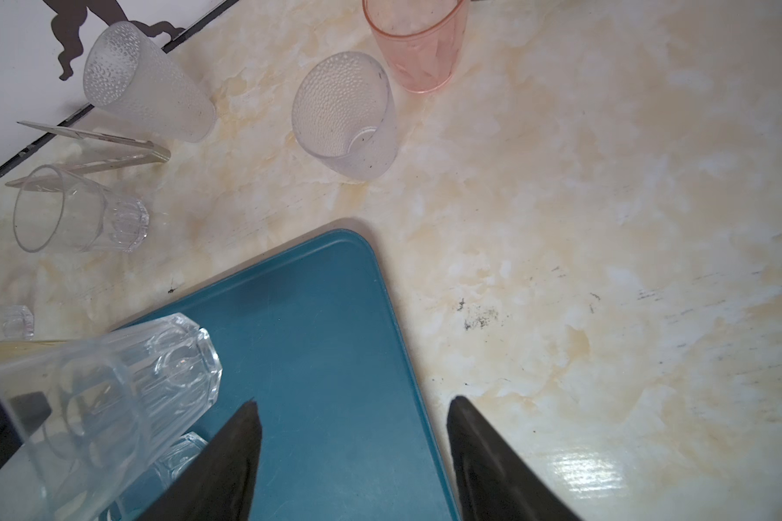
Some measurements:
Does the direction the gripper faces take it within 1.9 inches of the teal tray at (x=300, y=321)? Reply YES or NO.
NO.

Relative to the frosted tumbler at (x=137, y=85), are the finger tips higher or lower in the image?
Lower.

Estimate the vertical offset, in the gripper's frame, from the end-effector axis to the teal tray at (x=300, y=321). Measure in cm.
Down 9.2 centimetres.

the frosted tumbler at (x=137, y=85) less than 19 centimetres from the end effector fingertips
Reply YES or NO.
NO.

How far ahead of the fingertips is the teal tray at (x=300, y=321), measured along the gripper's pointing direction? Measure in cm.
15.9 centimetres.

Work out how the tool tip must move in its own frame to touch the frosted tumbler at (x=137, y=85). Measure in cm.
Left 19.2 centimetres, up 9.5 centimetres and forward 22.5 centimetres.

